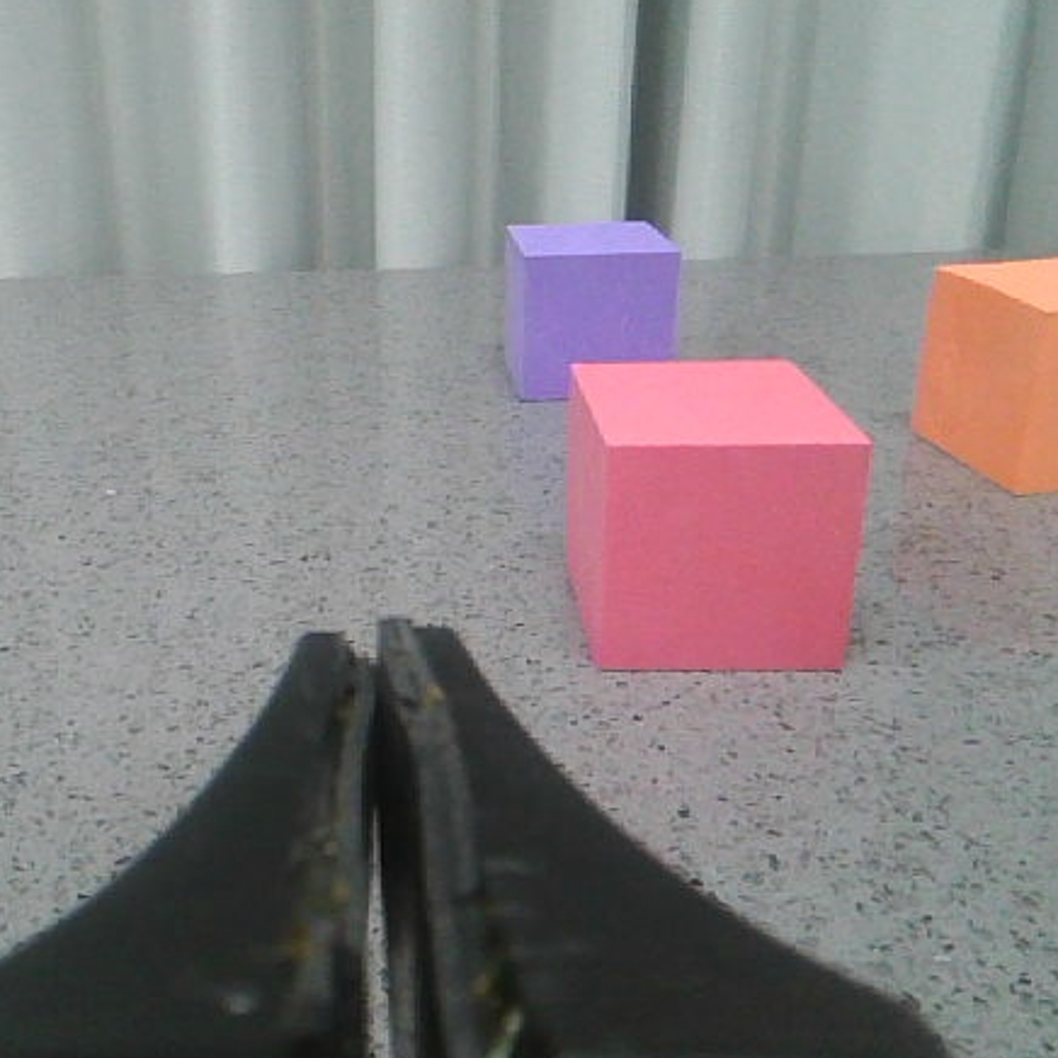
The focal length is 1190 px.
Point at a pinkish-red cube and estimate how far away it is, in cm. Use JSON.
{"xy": [717, 469], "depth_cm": 27.6}
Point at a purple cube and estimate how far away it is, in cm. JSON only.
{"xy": [593, 285], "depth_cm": 46.4}
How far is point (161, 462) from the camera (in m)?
0.432
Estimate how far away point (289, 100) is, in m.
0.692
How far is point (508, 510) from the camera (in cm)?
38.5
